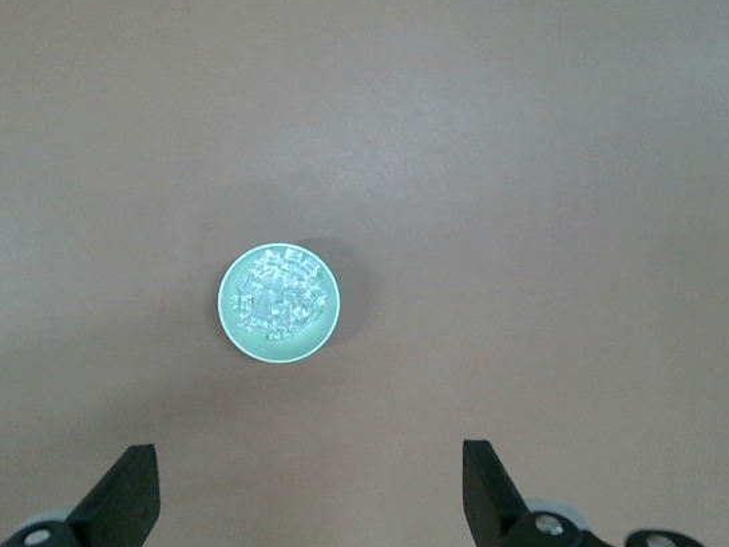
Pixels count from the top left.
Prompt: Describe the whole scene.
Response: A pale mint-green bowl holding a pile of small, clear, shiny pieces sits on a plain greyish-beige surface. Two dark gripper fingers reach in from the bottom left and bottom right. The rest of the surface is empty, with soft shadows around the bowl.

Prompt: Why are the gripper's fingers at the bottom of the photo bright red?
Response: They aren't red; the gripper's fingers are black.

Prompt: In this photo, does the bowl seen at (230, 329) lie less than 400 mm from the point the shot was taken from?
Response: no

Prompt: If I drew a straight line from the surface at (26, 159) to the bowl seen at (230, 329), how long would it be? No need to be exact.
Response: ~311 mm

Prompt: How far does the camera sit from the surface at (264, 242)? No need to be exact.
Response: ~617 mm

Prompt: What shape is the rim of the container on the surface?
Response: Round, like a circle

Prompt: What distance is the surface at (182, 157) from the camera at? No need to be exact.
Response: ~597 mm

